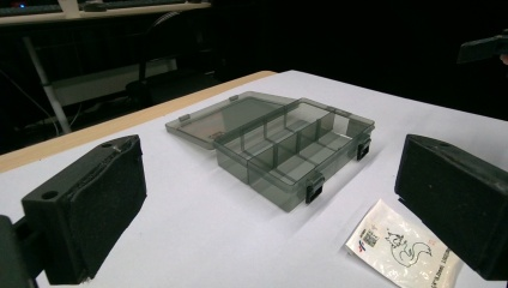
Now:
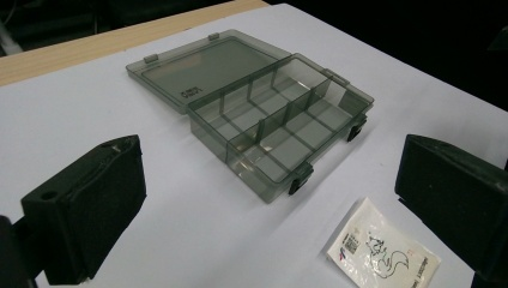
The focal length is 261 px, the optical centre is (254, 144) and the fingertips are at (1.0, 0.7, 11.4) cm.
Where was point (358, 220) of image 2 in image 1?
[374, 218]
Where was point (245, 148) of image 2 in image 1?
[264, 171]
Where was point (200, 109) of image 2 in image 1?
[225, 145]
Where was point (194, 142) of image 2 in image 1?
[221, 172]
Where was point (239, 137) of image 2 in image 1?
[257, 159]
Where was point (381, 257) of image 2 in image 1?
[402, 249]
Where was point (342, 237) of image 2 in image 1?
[359, 232]
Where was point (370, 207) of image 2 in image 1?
[385, 207]
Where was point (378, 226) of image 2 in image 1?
[395, 223]
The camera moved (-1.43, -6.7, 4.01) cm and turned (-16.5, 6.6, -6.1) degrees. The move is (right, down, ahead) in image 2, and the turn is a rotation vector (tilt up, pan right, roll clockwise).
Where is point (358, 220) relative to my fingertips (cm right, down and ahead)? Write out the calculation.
In image 1: (374, 218)
Lens distortion: small
With the camera's turn undone = (374, 218) rotated by (16.5, -6.6, 6.1) degrees = (331, 149)
Parallax in y = 149 - 220 = -71 px
Pixels from centre = 149 - 144 = 5 px
Depth = (focal length × move down - pixels from centre × move ahead) / parallax = (261 × (-6.7) - 5 × 4.01) / (-71) = (-1748.7 - 20.05) / (-71) = -1768.75 / (-71) = 24.9 cm
Right of the camera ≈ 10.1 cm
Down from the camera ≈ 7.3 cm
From the fingertips = (right, down, depth) - fingertips = (10.1, 7.3, 24.9) - (1.0, 0.7, 11.4) = (9.1, 6.6, 13.5) cm
Between the fingers? no
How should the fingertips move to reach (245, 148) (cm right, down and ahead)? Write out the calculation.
In image 1: (264, 171)
Lens distortion: small
With the camera's turn undone = (264, 171) rotated by (16.5, -6.6, 6.1) degrees = (235, 95)
Parallax in y = 95 - 148 = -53 px
Pixels from centre = 95 - 144 = -49 px
Depth = (focal length × move down - pixels from centre × move ahead) / parallax = (261 × (-6.7) - (-49) × 4.01) / (-53) = (-1748.7 - (-196.49)) / (-53) = -1552.21 / (-53) = 29.3 cm
Right of the camera = (x - centre x) × depth / focal length = (245 - 254) × 29.3 / 261 = -1.0 cm
Down from the camera = (y - centre y) × depth / focal length = (148 - 144) × 29.3 / 261 = 0.4 cm
From the fingertips = (right, down, depth) - fingertips = (-1.0, 0.4, 29.3) - (1.0, 0.7, 11.4) = (-2.0, -0.3, 17.9) cm
Between the fingers? no
